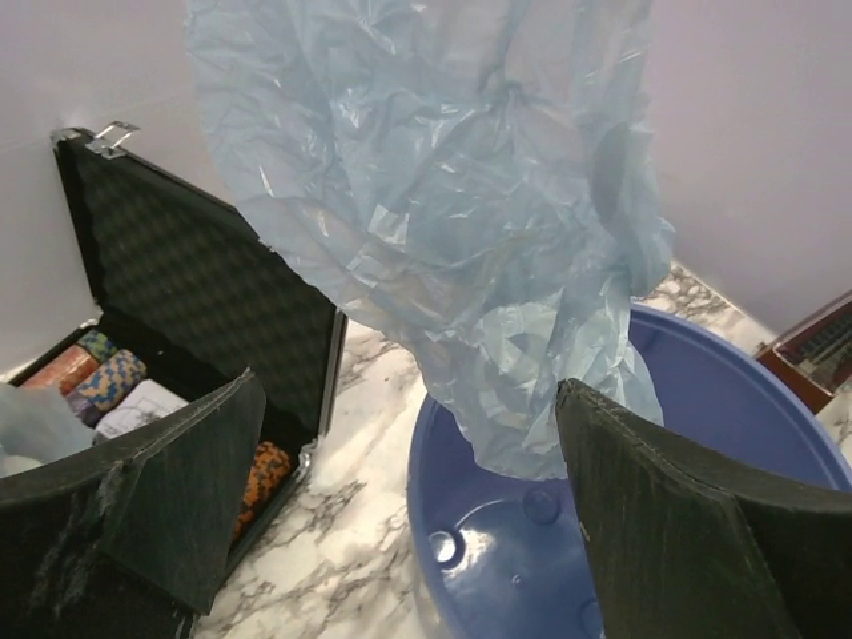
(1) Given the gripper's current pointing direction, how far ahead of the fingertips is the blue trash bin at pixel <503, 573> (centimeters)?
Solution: That'd be 5.4 centimeters.
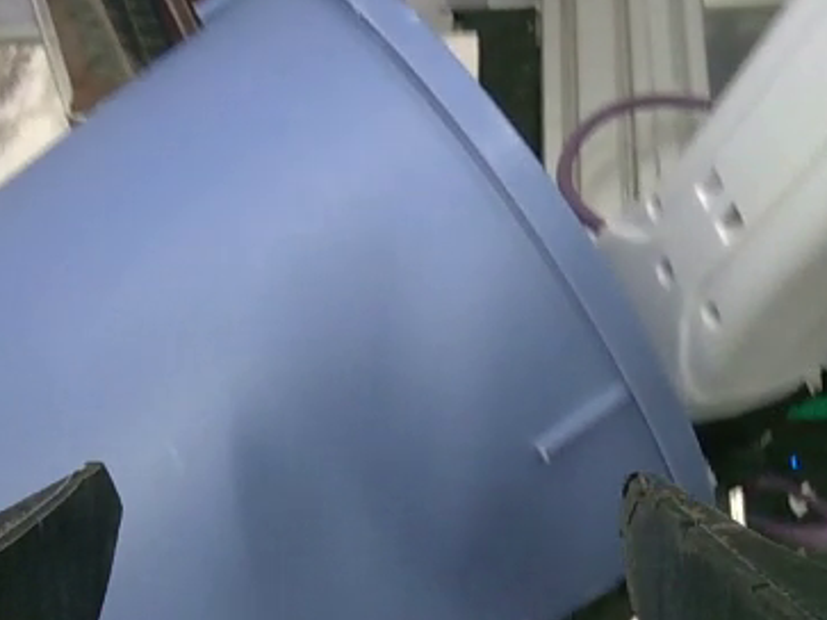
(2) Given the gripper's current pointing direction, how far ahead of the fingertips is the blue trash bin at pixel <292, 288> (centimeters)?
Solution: That'd be 6.6 centimeters.
